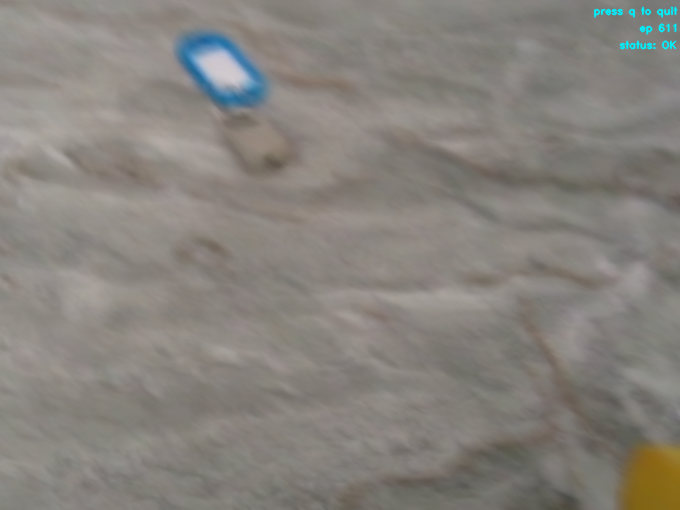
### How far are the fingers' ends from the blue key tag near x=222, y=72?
192 millimeters

